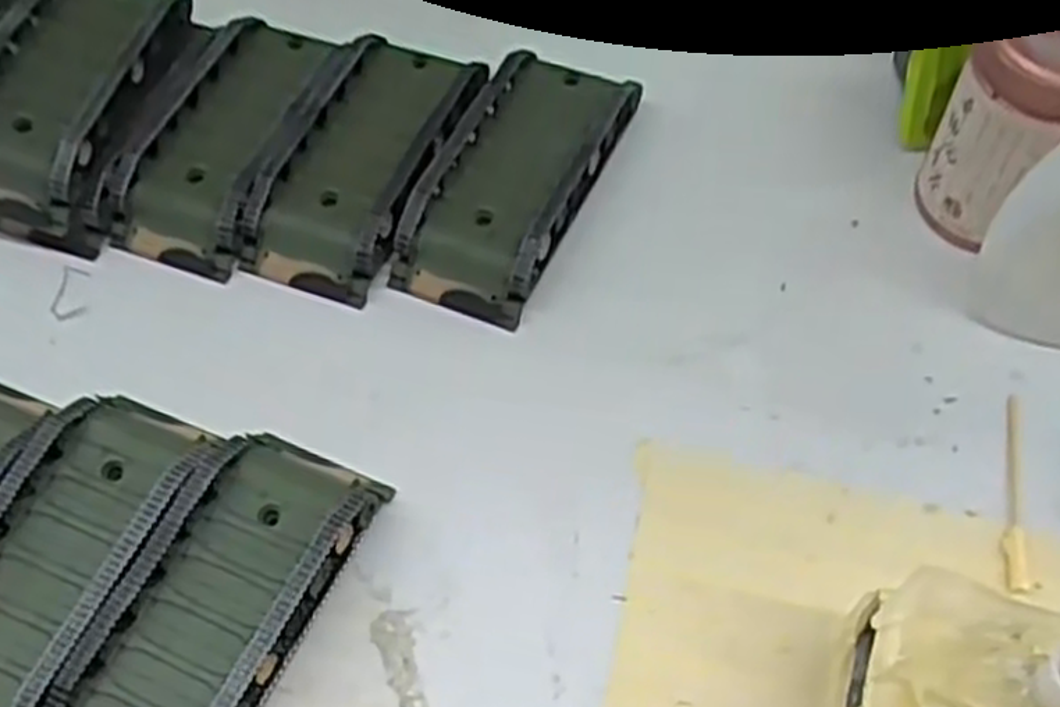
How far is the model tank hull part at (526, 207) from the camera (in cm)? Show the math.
Opposite edges: (568, 68), (439, 304)
Actual size ≈ 8.4 cm
Size in pixels = √((568 − 439)² + (304 − 68)²) = 269 px
Focal length ≈ 1080 px
Distance from the camera = focal length × actual size / size in pixels = 1080 × 8.4 / 269 = 33.7 cm
